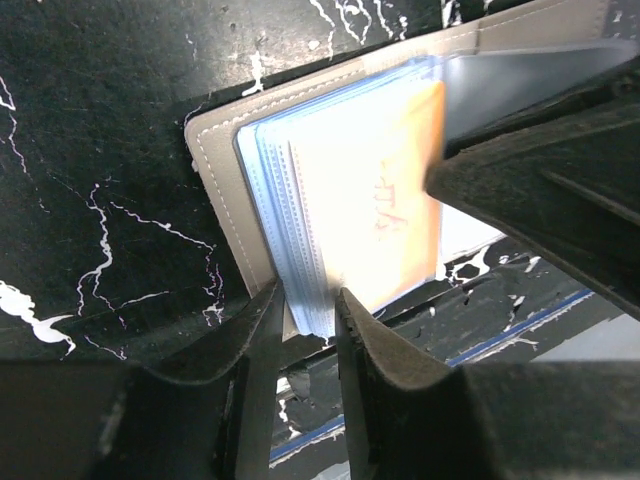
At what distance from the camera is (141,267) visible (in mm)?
132

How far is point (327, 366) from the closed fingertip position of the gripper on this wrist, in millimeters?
79

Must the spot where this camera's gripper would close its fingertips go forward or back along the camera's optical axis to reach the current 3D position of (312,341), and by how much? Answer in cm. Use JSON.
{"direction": "forward", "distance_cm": 4.1}

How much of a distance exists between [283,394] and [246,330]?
128 mm

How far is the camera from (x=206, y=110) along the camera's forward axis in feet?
0.371

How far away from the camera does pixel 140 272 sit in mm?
133

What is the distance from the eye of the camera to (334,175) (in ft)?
0.414

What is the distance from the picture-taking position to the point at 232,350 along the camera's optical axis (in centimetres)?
8.3

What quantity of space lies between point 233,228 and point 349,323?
0.184ft

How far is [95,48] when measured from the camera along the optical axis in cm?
9.5

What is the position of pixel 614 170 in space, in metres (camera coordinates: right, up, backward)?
(0.078, 0.019, -0.100)

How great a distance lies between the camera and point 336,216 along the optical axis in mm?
134

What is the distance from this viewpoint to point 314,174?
4.84 inches

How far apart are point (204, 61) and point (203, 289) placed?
79mm

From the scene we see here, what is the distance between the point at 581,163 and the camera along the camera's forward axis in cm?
10.4

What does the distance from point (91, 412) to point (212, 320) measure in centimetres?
12.9

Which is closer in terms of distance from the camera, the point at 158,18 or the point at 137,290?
the point at 158,18

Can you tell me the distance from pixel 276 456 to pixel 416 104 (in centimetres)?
21.3

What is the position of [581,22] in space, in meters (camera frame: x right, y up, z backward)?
(0.103, 0.085, -0.149)

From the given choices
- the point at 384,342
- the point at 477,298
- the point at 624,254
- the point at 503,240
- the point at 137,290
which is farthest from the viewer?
the point at 477,298

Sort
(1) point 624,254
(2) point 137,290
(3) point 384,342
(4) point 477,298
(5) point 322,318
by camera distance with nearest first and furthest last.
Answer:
(3) point 384,342
(1) point 624,254
(2) point 137,290
(5) point 322,318
(4) point 477,298

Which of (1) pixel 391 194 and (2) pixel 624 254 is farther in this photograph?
(1) pixel 391 194

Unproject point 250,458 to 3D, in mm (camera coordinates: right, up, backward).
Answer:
(-12, -42, -75)

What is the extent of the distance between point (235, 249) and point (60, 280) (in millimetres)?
56

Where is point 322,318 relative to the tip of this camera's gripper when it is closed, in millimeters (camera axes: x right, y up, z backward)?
(6, -12, -13)

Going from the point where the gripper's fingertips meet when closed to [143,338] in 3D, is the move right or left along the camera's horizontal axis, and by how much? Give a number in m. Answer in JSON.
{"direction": "left", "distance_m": 0.063}

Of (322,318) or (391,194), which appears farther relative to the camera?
(322,318)
